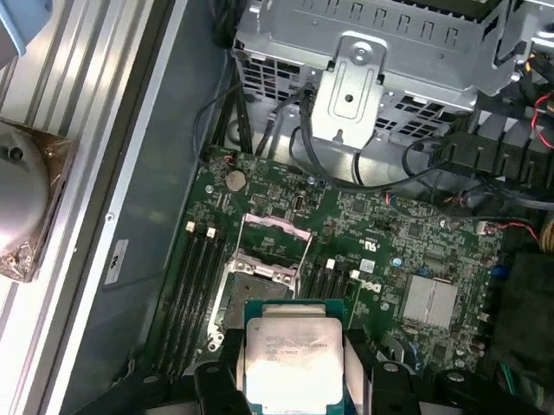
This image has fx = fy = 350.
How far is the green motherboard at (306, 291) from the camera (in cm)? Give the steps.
True size ≈ 30.2 cm
Edges: (173, 254), (475, 339)
Size in pixels = sqrt((475 - 173)^2 + (339 - 254)^2) = 314 px
Depth = focal length * true size / size in pixels = 350 * 30.2 / 314 = 33.7 cm
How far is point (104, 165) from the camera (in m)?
0.19
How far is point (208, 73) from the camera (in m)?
0.30
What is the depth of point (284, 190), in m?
0.34
